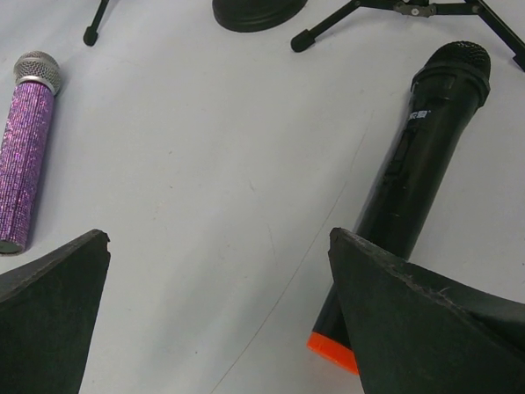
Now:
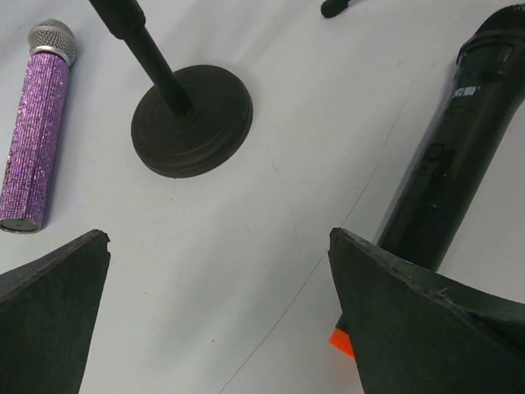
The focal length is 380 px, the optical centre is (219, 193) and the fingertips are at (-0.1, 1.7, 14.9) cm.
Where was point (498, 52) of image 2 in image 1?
[444, 81]
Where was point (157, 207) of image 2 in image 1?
[141, 226]
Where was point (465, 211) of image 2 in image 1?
[424, 219]
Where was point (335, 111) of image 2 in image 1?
[306, 135]
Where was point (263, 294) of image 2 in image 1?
[245, 303]
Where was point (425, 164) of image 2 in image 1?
[386, 178]
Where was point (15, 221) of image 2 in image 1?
out of view
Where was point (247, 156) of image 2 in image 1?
[226, 178]
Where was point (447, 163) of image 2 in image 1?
[406, 177]
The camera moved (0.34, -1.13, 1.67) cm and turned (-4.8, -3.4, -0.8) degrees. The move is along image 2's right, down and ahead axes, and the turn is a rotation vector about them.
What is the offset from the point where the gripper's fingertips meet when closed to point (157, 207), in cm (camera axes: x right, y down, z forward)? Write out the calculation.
In image 1: (141, 226)
Lens distortion: small
With the camera's turn undone = (141, 226) rotated by (4.8, 3.4, 0.8) degrees = (164, 193)
Parallax in y = 193 - 207 = -14 px
Pixels from centre = 193 - 193 = 0 px
Depth = (focal length × move down - pixels from centre × move ahead) / parallax = (380 × (-1.13) - 0 × 1.67) / (-14) = (-429.4 - 0) / (-14) = -429.4 / (-14) = 30.7 cm
Right of the camera = (x - centre x) × depth / focal length = (157 - 219) × 30.7 / 380 = -5.0 cm
Down from the camera = (y - centre y) × depth / focal length = (207 - 193) × 30.7 / 380 = 1.1 cm
From the fingertips = (right, down, depth) - fingertips = (-5.0, 1.1, 30.7) - (-0.1, 1.7, 14.9) = (-4.9, -0.6, 15.8) cm
Between the fingers? no
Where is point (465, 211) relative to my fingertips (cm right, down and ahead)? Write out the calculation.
In image 1: (424, 219)
Lens distortion: small
With the camera's turn undone = (424, 219) rotated by (4.8, 3.4, 0.8) degrees = (453, 191)
Parallax in y = 191 - 211 = -20 px
Pixels from centre = 191 - 193 = -2 px
Depth = (focal length × move down - pixels from centre × move ahead) / parallax = (380 × (-1.13) - (-2) × 1.67) / (-20) = (-429.4 - (-3.34)) / (-20) = -426.06 / (-20) = 21.3 cm
Right of the camera ≈ 14.0 cm
Down from the camera ≈ 1.0 cm
From the fingertips = (right, down, depth) - fingertips = (14.0, 1.0, 21.3) - (-0.1, 1.7, 14.9) = (14.1, -0.7, 6.4) cm
Between the fingers? no
